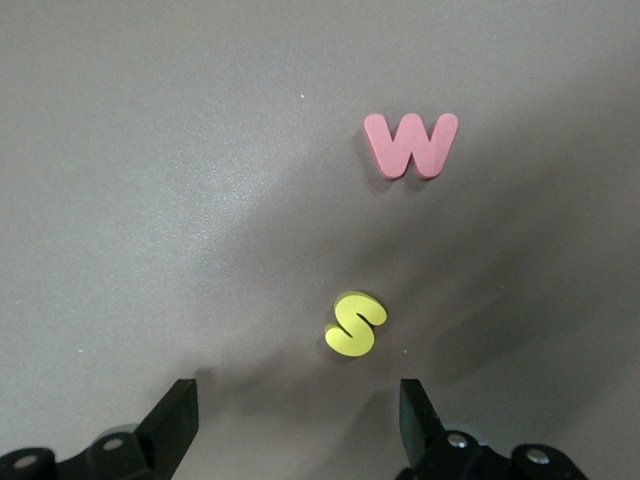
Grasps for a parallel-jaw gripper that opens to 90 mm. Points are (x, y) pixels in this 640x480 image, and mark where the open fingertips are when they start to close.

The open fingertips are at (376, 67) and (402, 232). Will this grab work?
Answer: Yes

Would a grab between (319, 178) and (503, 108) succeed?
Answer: Yes

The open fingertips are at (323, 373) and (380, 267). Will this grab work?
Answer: Yes

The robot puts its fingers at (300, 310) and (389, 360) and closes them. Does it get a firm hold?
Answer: Yes

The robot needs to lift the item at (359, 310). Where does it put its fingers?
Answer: [[305, 303], [400, 340]]

